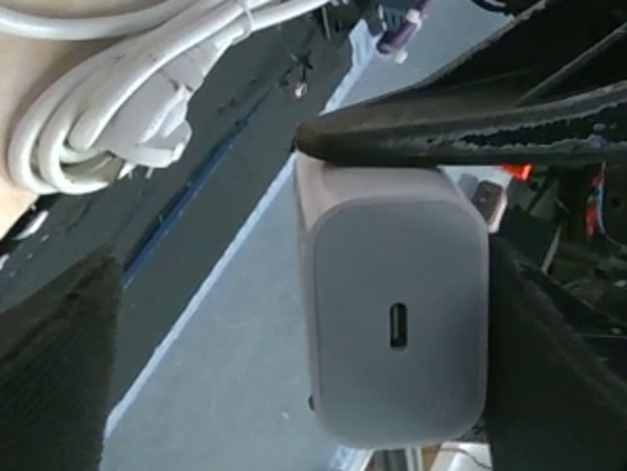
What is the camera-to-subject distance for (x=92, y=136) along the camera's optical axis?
0.892ft

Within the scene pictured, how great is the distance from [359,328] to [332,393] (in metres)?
0.011

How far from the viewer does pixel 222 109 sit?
37.3cm

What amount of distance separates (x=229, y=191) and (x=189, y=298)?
5.5 centimetres

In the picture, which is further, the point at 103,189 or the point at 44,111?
the point at 103,189

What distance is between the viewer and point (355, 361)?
0.127m

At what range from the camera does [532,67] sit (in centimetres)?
15.2

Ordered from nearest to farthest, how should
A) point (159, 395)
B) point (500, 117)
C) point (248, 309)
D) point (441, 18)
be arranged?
point (500, 117) → point (159, 395) → point (248, 309) → point (441, 18)

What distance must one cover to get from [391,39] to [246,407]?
0.246 meters

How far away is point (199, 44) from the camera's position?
0.299 m

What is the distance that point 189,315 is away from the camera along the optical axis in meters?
0.406

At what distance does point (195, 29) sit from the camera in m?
0.291

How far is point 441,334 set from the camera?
0.126m

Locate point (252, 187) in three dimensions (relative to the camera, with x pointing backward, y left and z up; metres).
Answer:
(-0.423, 0.031, 0.025)

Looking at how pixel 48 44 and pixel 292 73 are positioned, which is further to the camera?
pixel 292 73

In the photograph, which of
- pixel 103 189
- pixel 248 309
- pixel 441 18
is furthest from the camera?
pixel 441 18

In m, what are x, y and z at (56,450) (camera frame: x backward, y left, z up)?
(-0.106, 0.032, -0.027)

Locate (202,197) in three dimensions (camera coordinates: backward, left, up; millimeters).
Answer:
(-381, 51, 18)

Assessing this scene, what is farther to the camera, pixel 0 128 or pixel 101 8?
pixel 101 8

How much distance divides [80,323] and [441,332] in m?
0.053

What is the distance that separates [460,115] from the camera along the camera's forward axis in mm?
128

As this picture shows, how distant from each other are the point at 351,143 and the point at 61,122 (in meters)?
0.168

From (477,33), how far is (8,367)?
659 mm
